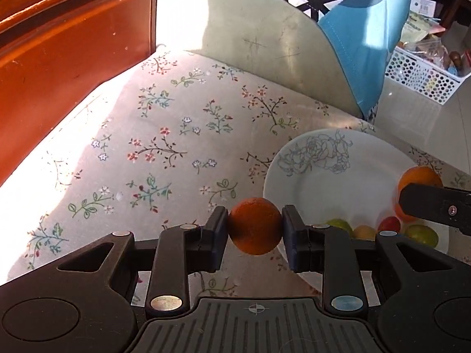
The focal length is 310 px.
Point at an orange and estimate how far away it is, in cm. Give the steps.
Pixel: (254, 225)
Edge pixels: (255, 197), (255, 255)
Span in the image = 255 - 197 = 58 px
Real span: about 2.8 cm
Depth = focal length * real span / span in the image = 310 * 2.8 / 58 = 15.0 cm
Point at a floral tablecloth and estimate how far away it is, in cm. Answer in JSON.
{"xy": [158, 143], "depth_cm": 31.1}
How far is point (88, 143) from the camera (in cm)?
29.1
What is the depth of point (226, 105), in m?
0.366
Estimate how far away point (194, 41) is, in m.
0.418
